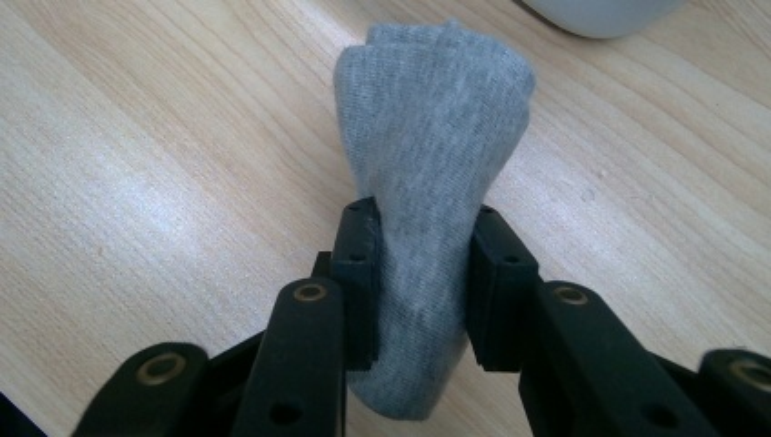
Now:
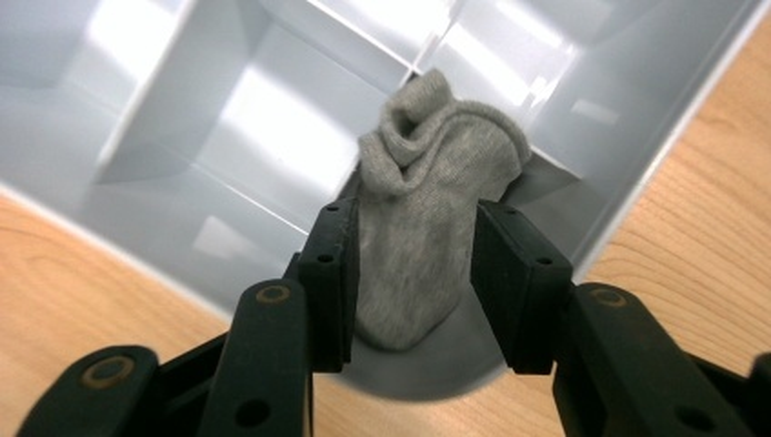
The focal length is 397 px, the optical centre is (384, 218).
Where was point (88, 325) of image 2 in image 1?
[189, 42]
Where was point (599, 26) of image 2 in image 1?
out of view
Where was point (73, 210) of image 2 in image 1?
out of view
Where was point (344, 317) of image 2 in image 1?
on the gripper
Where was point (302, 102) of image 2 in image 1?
out of view
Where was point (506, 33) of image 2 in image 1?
out of view
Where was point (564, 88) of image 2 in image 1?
out of view
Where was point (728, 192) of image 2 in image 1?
out of view
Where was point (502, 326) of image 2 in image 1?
on the gripper
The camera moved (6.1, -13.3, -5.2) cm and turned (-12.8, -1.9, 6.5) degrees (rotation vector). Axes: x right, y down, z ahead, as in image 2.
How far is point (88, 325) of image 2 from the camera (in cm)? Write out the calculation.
Same point in image 1: (189, 42)
Lens distortion: small
With the camera's turn undone = (189, 42) rotated by (12.8, 1.9, -6.5) degrees = (155, -46)
Parallax in y = -46 - 325 = -371 px
Pixels from centre = -46 - 218 = -264 px
Depth = (focal length × move down - pixels from centre × move ahead) / parallax = (397 × (-13.3) - (-264) × (-5.2)) / (-371) = (-5280.1 - 1372.8) / (-371) = -6652.9 / (-371) = 17.9 cm
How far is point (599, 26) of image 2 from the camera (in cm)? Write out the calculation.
Same point in image 1: out of view, so can't triangulate
Depth by eye ≈ 16.1 cm
